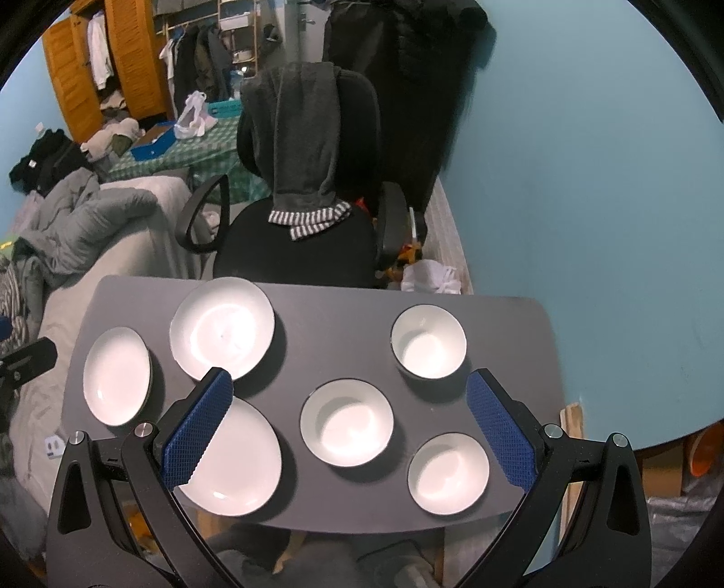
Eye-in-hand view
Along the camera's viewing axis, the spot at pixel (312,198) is 30.3 inches out.
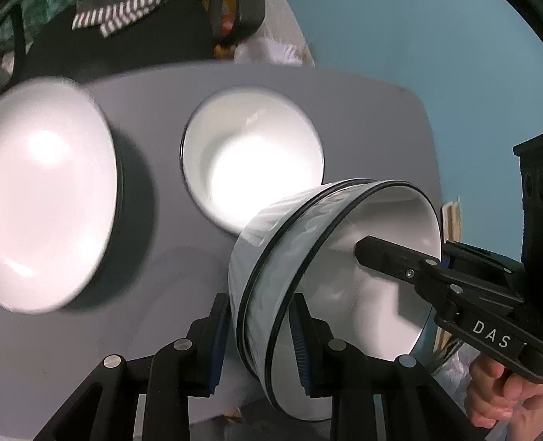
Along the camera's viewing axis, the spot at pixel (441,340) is 16.4 inches out.
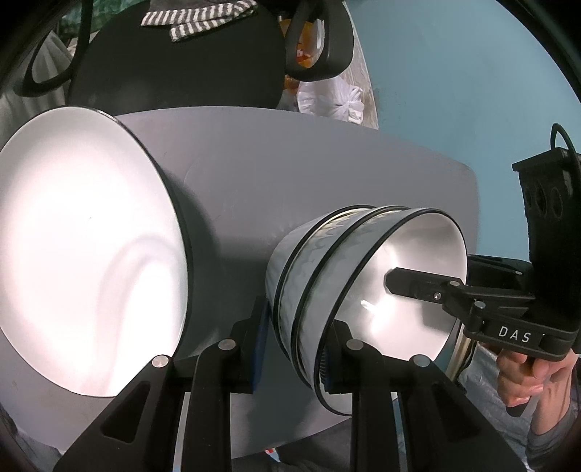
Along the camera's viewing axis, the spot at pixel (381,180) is 7.6 inches out.
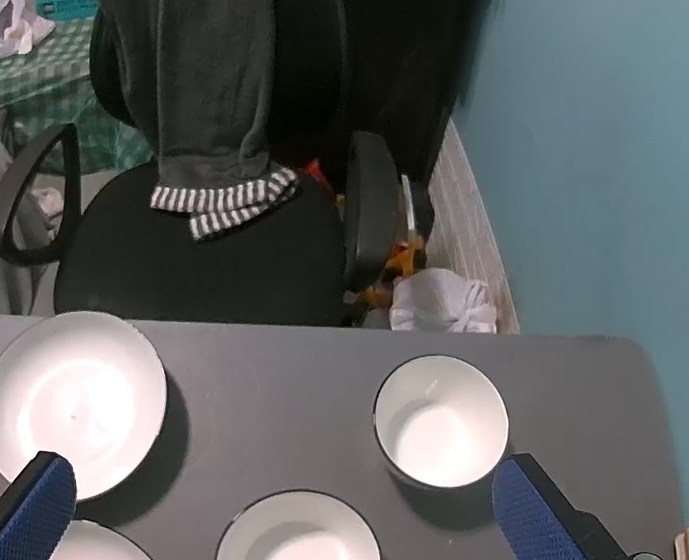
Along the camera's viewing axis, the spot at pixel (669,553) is 13.1 inches out.
